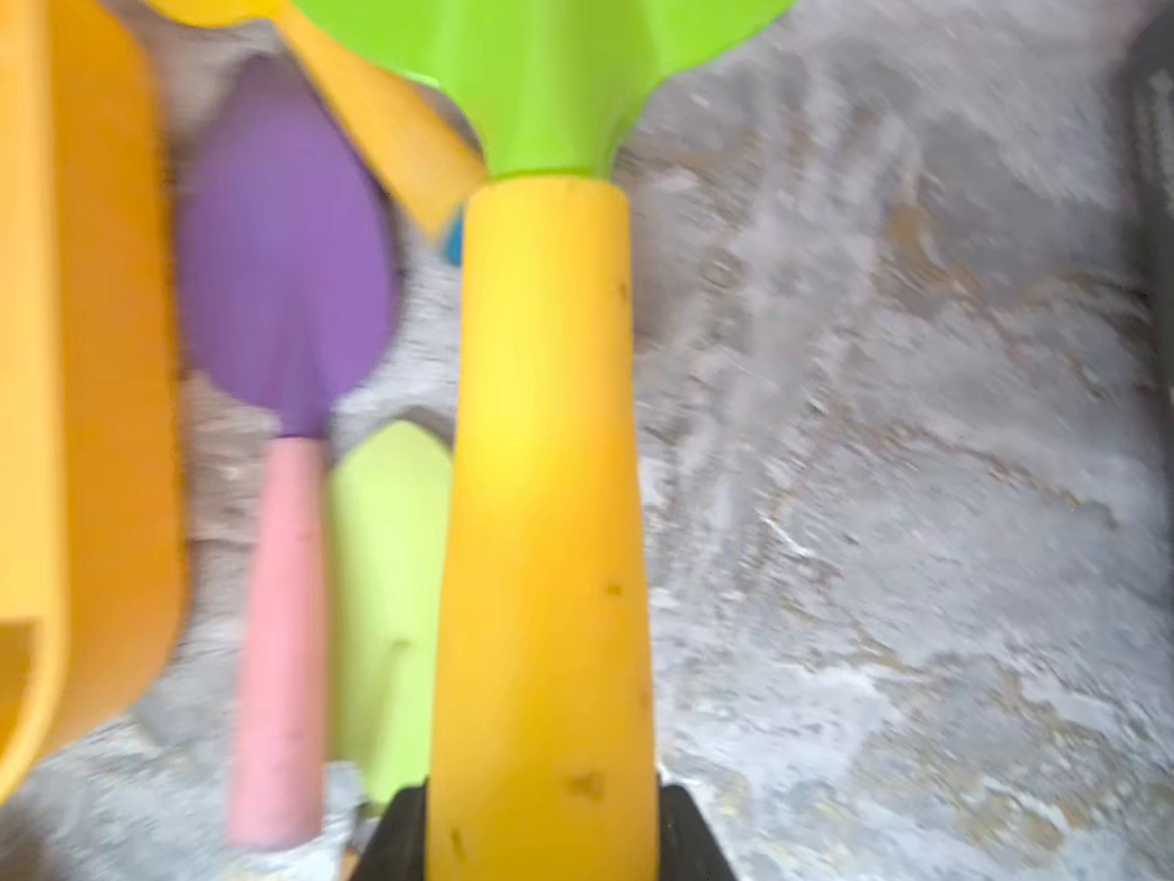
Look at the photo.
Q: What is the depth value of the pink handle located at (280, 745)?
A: 20.0 cm
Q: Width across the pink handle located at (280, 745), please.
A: 2.2 cm
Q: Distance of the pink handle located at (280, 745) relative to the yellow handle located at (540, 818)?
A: 16.6 cm
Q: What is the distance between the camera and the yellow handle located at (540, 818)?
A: 6.1 cm
